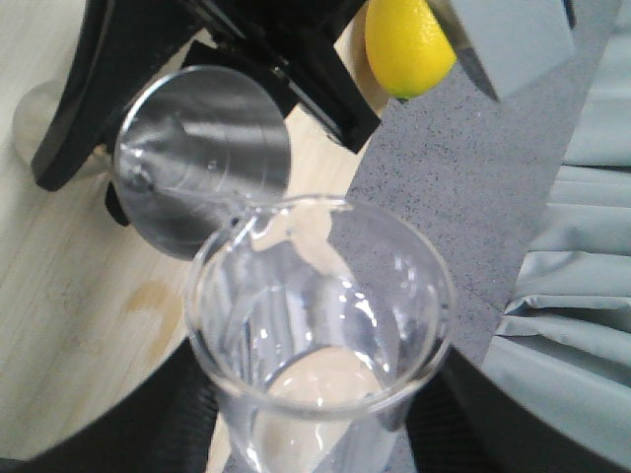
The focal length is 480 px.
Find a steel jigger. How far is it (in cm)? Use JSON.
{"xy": [202, 157], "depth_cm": 13.6}
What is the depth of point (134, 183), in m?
0.125
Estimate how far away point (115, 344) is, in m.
0.265
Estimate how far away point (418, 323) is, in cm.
12.1
